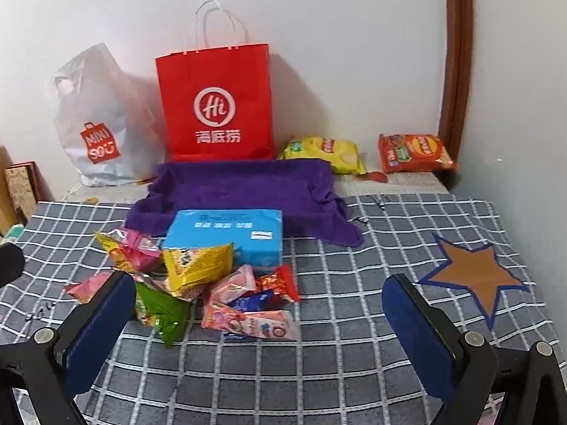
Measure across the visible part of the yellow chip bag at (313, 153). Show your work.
True size ≈ 16.9 cm
Edge pixels: (283, 150), (359, 158)
Size in pixels = √((359 − 283)² + (158 − 150)²) = 76 px
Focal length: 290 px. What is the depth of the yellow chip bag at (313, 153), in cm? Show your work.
Distance = focal length × true size ÷ size in pixels = 290 × 16.9 ÷ 76 = 64.5 cm
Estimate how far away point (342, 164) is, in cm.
60.9
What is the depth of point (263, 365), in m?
0.265
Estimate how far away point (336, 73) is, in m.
0.634
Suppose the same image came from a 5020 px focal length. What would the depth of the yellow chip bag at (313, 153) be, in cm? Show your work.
Distance = focal length × true size ÷ size in pixels = 5020 × 16.9 ÷ 76 = 1116.3 cm
